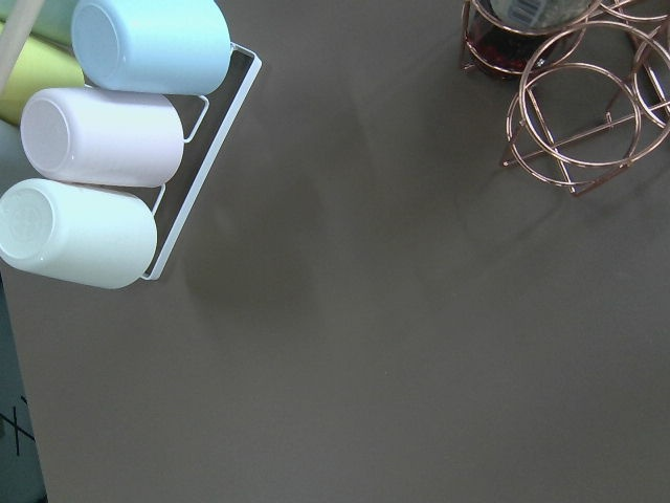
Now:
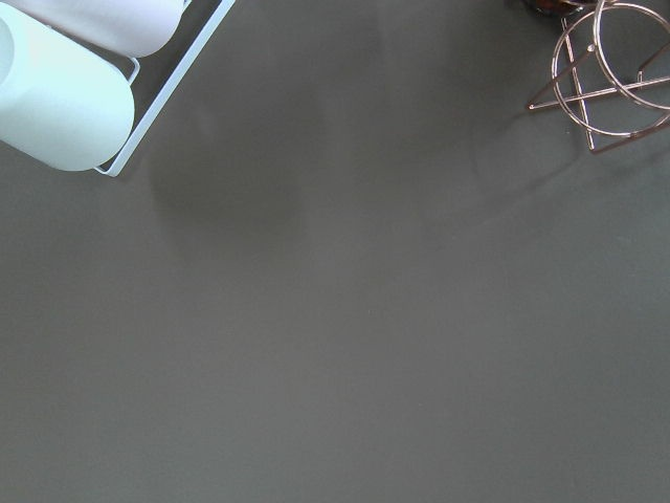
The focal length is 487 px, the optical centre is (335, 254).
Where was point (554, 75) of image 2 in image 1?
[509, 136]
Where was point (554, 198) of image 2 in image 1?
[544, 243]
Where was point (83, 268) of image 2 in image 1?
[139, 360]
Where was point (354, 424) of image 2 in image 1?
[387, 479]
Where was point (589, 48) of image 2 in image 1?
[522, 121]
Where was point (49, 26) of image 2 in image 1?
[80, 186]
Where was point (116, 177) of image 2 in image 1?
[158, 279]
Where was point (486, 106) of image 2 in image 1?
[465, 168]
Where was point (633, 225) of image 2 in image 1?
[629, 258]
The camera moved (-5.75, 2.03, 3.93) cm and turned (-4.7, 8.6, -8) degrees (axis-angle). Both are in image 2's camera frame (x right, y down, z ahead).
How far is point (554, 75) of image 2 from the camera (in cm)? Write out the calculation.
Match in image 1: (509, 136)
Lens distortion: small
Corrected for the turn = (509, 136) rotated by (4.7, -8.6, 8) degrees = (450, 119)
Parallax in x = 450 - 554 = -104 px
Pixels from centre = 450 - 335 = 115 px
Depth = (focal length * move right - pixels from centre * move ahead) / parallax = (487 * (-5.75) - 115 * 3.93) / (-104) = (-2800.25 - 451.95) / (-104) = -3252.2 / (-104) = 31.3 cm
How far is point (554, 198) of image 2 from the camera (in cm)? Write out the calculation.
Match in image 1: (544, 243)
Lens distortion: small
Corrected for the turn = (544, 243) rotated by (4.7, -8.6, 8) degrees = (465, 227)
Parallax in x = 465 - 554 = -89 px
Pixels from centre = 465 - 335 = 130 px
Depth = (focal length * move right - pixels from centre * move ahead) / parallax = (487 * (-5.75) - 130 * 3.93) / (-89) = (-2800.25 - 510.9) / (-89) = -3311.15 / (-89) = 37.2 cm
